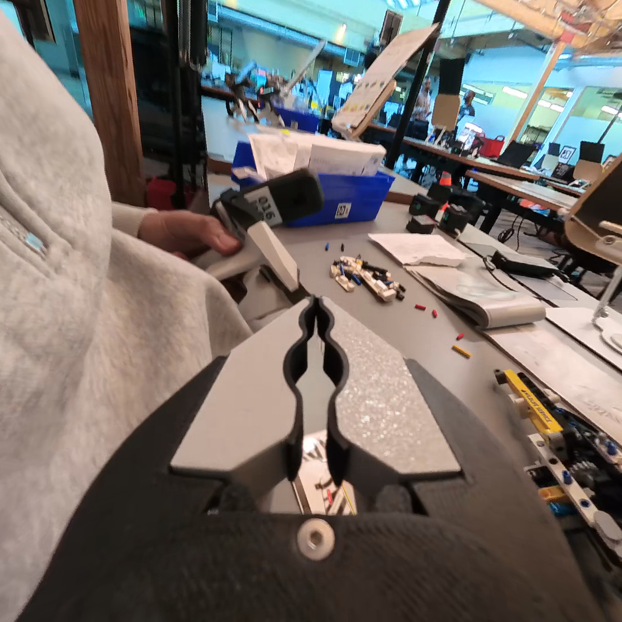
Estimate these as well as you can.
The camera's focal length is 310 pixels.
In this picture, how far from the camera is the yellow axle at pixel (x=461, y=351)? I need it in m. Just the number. 0.368
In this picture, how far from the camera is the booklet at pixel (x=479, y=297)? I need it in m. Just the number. 0.462
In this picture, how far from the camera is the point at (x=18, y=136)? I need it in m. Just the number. 0.113
